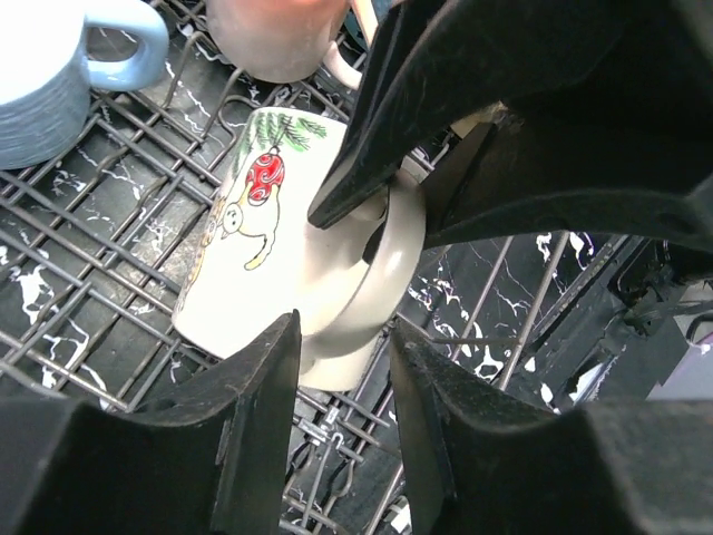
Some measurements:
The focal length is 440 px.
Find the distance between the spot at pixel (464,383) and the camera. 0.087 metres
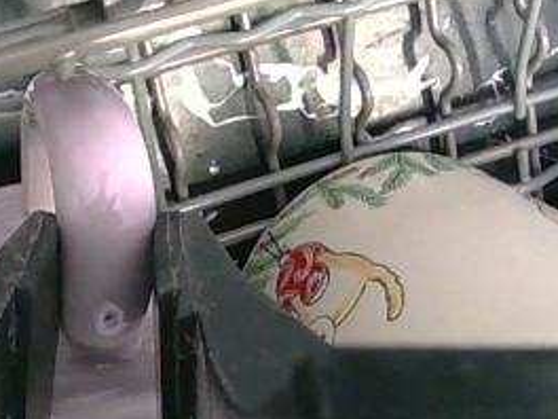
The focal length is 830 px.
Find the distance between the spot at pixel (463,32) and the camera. 0.265 metres
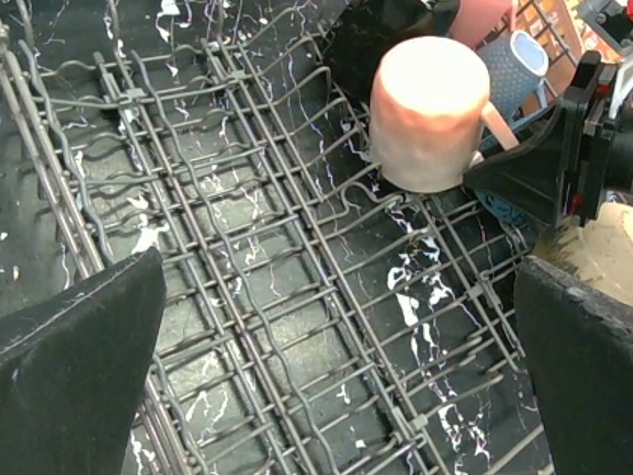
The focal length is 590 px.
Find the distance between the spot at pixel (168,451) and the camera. 0.268 metres
